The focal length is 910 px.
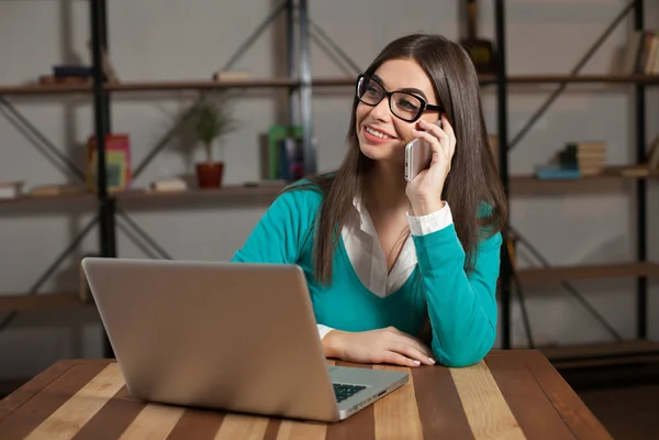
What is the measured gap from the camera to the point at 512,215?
4.42 metres

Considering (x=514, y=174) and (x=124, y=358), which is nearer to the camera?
(x=124, y=358)

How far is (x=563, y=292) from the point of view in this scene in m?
4.50

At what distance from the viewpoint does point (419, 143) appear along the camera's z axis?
69.7 inches

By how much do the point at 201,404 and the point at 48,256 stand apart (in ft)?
9.89

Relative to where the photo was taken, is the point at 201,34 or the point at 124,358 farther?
the point at 201,34

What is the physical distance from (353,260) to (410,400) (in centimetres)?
60

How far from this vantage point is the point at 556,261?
4.49 metres

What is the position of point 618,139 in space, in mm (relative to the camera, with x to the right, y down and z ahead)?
(1430, -399, 4488)

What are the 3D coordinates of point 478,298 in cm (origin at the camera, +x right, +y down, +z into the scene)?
(29, 15, 175)

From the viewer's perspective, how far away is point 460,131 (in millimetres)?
1860

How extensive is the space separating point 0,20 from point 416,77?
9.20 ft

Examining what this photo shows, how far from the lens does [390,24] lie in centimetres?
429

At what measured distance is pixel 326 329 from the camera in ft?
5.81

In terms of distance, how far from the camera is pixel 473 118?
1.88m

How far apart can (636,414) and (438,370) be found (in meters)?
2.41

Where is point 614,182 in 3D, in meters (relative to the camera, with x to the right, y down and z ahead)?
(1.42, -0.19, 4.52)

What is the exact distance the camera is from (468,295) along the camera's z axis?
5.53ft

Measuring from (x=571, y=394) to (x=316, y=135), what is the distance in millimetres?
3002

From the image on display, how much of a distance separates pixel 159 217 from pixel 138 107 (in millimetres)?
512

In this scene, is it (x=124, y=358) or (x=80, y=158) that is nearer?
(x=124, y=358)
